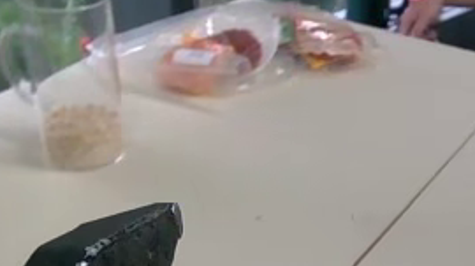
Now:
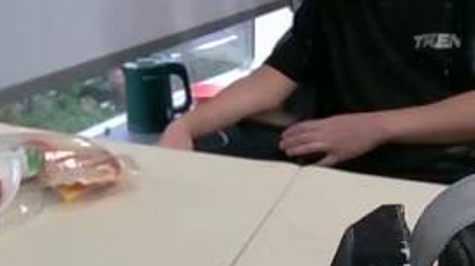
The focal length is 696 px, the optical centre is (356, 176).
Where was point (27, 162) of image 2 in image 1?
[281, 31]
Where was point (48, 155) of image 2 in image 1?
[301, 25]
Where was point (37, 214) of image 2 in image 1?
[289, 77]
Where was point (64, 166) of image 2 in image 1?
[315, 36]
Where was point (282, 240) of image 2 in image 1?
out of view
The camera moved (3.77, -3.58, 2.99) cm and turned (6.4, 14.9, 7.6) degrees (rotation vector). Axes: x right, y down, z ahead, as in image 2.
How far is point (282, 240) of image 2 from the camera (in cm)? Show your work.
Same point in image 1: out of view, so can't triangulate
Depth ≈ 59.7 cm
